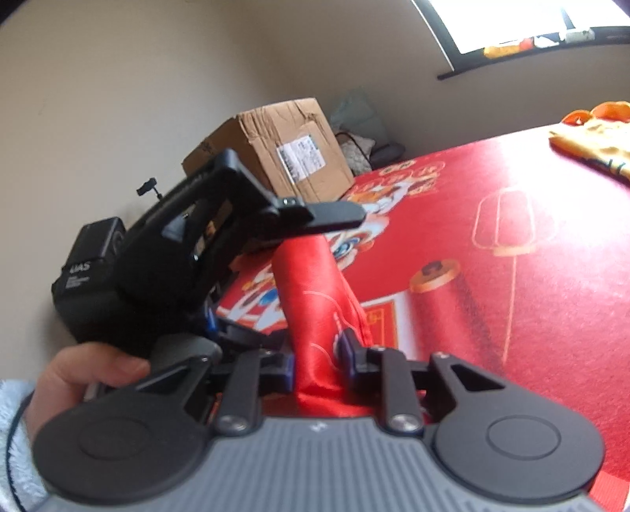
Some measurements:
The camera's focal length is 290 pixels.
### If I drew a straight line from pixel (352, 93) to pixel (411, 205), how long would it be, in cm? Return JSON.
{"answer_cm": 119.3}

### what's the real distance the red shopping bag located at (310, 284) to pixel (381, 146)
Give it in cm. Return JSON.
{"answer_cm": 133.9}

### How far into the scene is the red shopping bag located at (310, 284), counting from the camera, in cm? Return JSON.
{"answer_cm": 14.8}

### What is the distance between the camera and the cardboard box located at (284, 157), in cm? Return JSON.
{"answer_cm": 51.7}

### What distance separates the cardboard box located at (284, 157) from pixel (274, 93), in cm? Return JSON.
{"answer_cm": 119.0}

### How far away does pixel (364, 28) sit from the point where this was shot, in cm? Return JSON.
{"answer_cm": 108.1}

